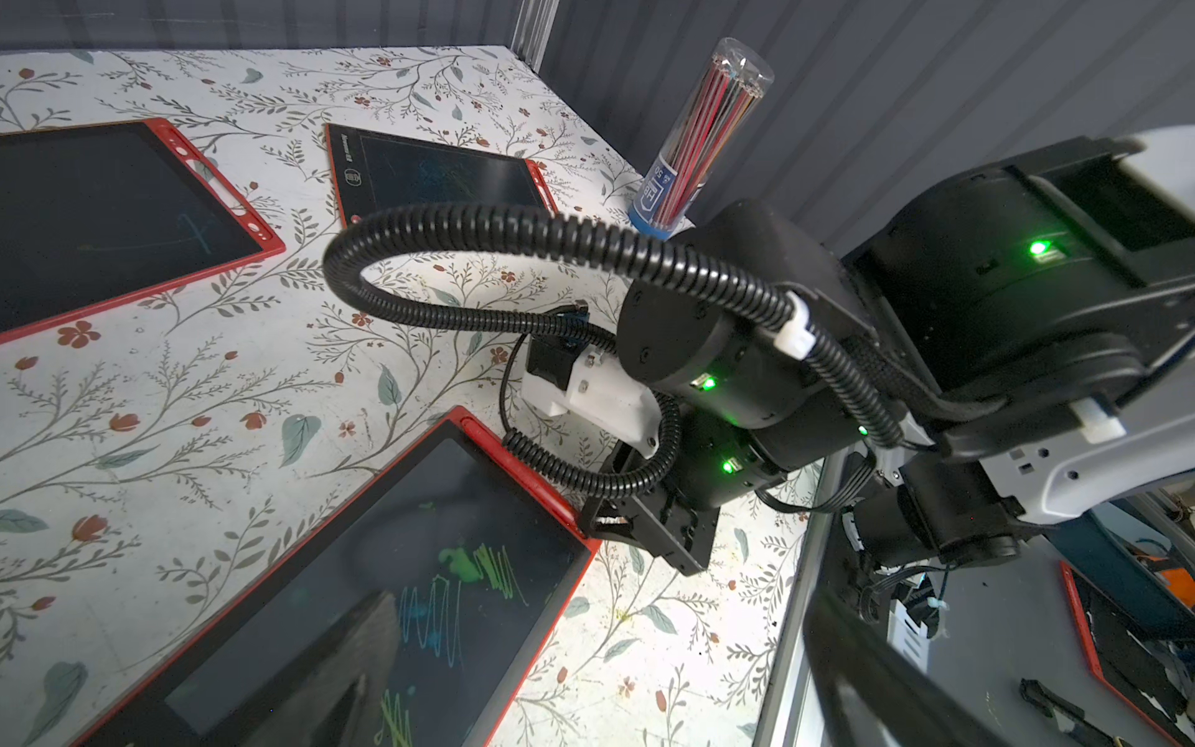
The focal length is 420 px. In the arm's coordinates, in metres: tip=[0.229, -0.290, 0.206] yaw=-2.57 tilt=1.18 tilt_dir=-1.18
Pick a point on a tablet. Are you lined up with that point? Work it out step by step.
Tablet: pixel (126, 219)
Spot straight below the gripper: (458, 679)
Error right in the picture ≈ -0.263 m
Error up in the picture ≈ 0.225 m
Picture right, in the arm's axes = (cos(yaw), sin(yaw)) = (cos(-2.57), sin(-2.57)) = (-0.841, -0.541)
Picture up, in the arm's axes = (-sin(yaw), cos(yaw)) = (0.541, -0.841)
Move = error right * picture right + error up * picture up = -0.263 * (-0.841, -0.541) + 0.225 * (0.541, -0.841) = (0.343, -0.047) m
New position = tip + move = (0.229, -0.290) + (0.343, -0.047) = (0.572, -0.337) m
Length of the move = sqrt(0.343^2 + (-0.047)^2) = 0.346 m
Lined up (within 0.02 m)? 0.346 >= 0.02, so no
